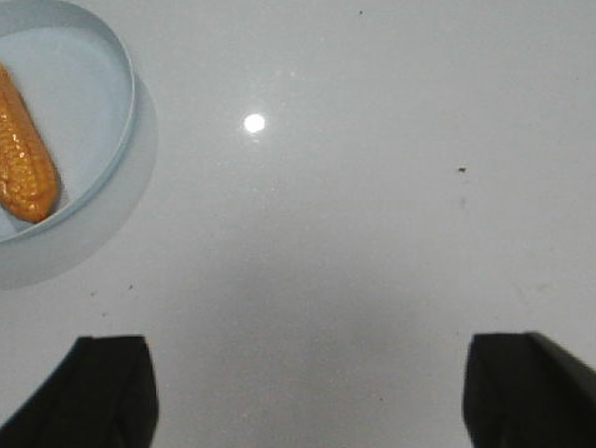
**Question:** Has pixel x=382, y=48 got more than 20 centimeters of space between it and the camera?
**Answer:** Yes

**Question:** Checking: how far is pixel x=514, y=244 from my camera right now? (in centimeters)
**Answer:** 33.9 centimeters

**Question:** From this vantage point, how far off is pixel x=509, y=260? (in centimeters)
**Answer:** 33.6 centimeters

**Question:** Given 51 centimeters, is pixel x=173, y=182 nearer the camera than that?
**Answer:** Yes

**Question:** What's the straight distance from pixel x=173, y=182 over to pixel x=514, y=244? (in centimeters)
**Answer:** 20.5 centimeters

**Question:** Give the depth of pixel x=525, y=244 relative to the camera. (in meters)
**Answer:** 0.338 meters

